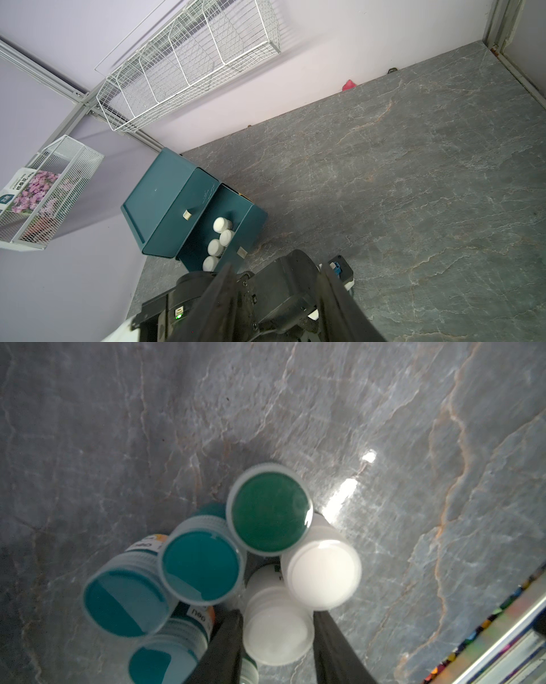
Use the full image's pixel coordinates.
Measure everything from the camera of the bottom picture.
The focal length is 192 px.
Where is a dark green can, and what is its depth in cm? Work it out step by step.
Location: (271, 510)
Edges: (234, 539), (302, 480)
Span in the image = √((302 - 234)² + (539 - 480)²) = 90 px
Physical span ≈ 3.3 cm
Distance from the camera = focal length × physical span / span in the image = 192 × 3.3 / 90 = 7.0 cm
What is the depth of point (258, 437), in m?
0.094
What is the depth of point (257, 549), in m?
0.075
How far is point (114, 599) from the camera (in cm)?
7.5
